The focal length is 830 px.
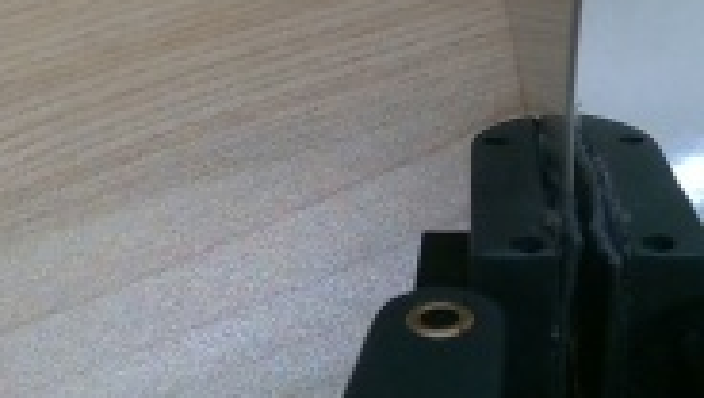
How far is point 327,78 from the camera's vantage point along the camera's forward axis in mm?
130

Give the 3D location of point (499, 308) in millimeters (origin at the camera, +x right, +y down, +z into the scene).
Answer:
(13, 10, 75)

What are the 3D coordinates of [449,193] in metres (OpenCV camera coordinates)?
(0.014, -0.001, 0.118)

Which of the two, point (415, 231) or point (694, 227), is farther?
point (415, 231)

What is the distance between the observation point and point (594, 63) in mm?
126

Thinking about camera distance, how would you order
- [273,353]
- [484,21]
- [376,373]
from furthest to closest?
[484,21] → [273,353] → [376,373]

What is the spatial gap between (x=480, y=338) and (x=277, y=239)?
55 millimetres

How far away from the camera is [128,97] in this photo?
0.433 ft

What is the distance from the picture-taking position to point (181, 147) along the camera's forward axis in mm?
127

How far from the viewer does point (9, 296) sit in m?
0.12

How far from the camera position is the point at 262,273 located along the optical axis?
0.381 ft

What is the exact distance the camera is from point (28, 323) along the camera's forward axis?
0.12 metres

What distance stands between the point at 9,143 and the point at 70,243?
20mm

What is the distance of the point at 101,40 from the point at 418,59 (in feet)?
0.17

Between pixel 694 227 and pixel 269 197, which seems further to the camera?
pixel 269 197

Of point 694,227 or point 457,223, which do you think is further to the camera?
point 457,223

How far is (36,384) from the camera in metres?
0.11

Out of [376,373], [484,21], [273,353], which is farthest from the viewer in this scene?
[484,21]

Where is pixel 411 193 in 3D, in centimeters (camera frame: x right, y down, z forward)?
(0.9, -0.1, 11.9)

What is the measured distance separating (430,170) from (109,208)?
0.149 feet

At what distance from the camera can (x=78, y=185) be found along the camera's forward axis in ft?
0.41

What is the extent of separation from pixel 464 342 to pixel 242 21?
0.09 meters
